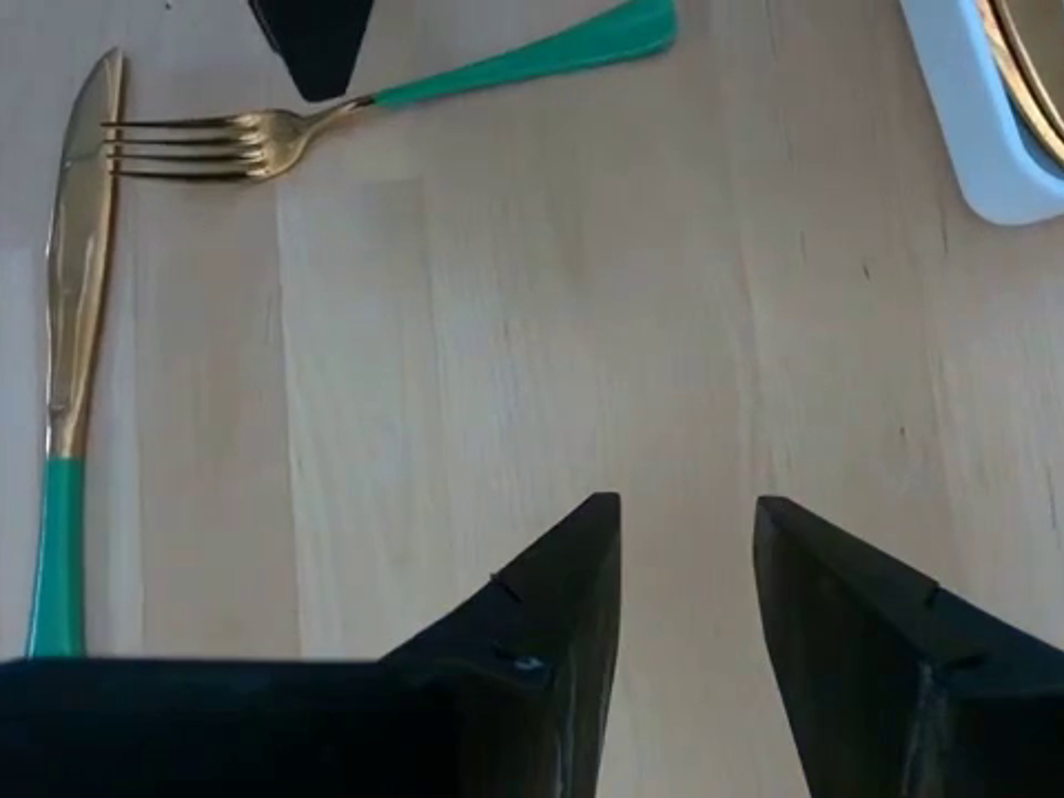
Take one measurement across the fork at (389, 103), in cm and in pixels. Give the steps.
Physical size: about 18.0 cm
Edge pixels: (111, 169), (675, 36)
Apparent size = sqrt((675 - 111)^2 + (169 - 36)^2) = 579 px
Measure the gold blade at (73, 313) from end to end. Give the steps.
Physical size: about 12.4 cm
Edge pixels: (61, 456), (94, 67)
Apparent size = sqrt((94 - 61)^2 + (456 - 67)^2) = 390 px
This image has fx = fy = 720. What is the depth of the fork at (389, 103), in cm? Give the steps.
Distance = focal length * physical size / apparent size = 720 * 18.0 / 579 = 22.4 cm
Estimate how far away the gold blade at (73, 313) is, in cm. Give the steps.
Distance = focal length * physical size / apparent size = 720 * 12.4 / 390 = 22.9 cm
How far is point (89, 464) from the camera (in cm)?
21.2
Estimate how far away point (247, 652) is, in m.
0.203
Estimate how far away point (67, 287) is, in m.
0.219
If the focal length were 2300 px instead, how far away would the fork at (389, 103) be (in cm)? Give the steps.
Distance = focal length * physical size / apparent size = 2300 * 18.0 / 579 = 71.5 cm
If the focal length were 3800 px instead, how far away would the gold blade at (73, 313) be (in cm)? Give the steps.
Distance = focal length * physical size / apparent size = 3800 * 12.4 / 390 = 120.8 cm
